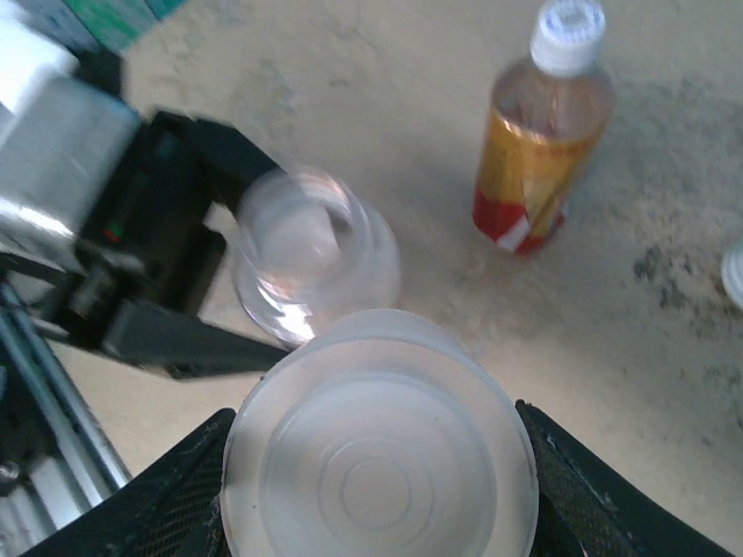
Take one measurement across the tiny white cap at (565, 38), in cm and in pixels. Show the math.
Real size ≈ 3.1 cm
Endpoints: (531, 38), (601, 38)
Size in the image = 601 - 531 = 70 px
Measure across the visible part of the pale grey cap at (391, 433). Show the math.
Real size ≈ 5.2 cm
Endpoints: (231, 433), (526, 433)
Size in the image = 526 - 231 = 295 px
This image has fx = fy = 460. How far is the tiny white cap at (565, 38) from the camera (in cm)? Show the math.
Depth = focal length × real size / size in the image = 460 × 3.1 / 70 = 20.4 cm
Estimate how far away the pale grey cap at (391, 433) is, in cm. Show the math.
Depth = focal length × real size / size in the image = 460 × 5.2 / 295 = 8.1 cm
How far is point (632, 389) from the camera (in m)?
0.31
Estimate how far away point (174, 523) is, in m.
0.06
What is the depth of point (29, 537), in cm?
34.4
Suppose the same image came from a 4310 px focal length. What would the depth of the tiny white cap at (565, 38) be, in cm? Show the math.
Depth = focal length × real size / size in the image = 4310 × 3.1 / 70 = 190.9 cm
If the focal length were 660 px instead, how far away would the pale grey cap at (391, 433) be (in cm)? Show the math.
Depth = focal length × real size / size in the image = 660 × 5.2 / 295 = 11.6 cm
